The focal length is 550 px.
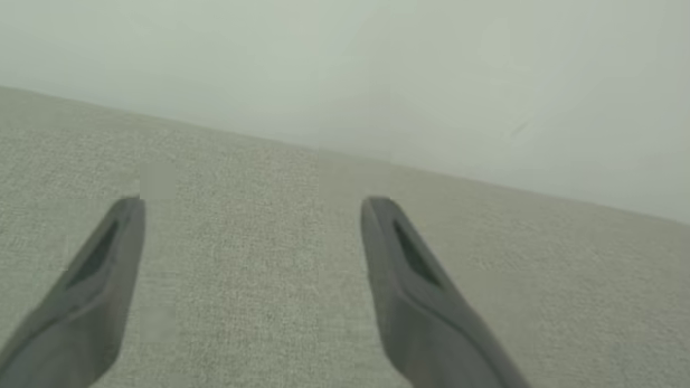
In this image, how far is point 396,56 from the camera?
54.7 centimetres

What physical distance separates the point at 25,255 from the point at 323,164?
0.720 ft

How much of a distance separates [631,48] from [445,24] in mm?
190

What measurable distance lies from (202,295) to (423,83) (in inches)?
15.11

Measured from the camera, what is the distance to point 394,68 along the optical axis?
55.4 cm

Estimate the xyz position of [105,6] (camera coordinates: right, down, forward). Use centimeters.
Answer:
(-22.2, -17.6, 47.3)

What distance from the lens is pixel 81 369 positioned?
0.073m

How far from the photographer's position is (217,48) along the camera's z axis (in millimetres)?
513

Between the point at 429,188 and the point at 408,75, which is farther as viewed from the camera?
the point at 408,75

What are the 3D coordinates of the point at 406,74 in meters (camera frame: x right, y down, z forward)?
(0.061, -0.120, 0.559)

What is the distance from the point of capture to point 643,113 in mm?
626

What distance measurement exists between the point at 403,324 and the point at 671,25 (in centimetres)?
60.5

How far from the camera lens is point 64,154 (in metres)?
0.307

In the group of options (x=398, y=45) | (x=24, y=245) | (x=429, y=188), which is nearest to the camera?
(x=24, y=245)

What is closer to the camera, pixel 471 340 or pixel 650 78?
pixel 471 340

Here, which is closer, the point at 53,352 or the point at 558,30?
the point at 53,352

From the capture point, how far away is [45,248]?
0.791 ft

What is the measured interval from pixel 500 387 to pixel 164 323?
189 millimetres

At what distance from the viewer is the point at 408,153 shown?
0.611 metres

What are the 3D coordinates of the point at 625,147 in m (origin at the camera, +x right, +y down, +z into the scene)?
(0.301, -0.052, 0.646)

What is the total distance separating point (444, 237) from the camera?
1.168ft

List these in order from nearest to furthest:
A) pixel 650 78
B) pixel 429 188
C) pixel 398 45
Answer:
pixel 429 188 → pixel 398 45 → pixel 650 78

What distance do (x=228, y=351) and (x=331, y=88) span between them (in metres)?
0.371
